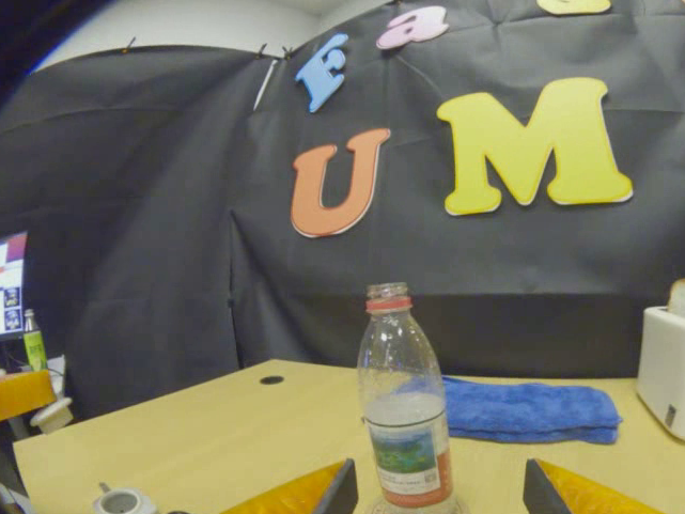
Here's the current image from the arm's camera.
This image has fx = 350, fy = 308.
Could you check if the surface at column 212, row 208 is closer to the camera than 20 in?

No

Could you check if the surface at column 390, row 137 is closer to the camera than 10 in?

No

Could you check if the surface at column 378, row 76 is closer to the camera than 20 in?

No

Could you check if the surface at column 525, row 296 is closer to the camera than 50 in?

Yes

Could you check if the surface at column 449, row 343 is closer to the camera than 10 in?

No

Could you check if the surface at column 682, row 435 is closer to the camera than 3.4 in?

No

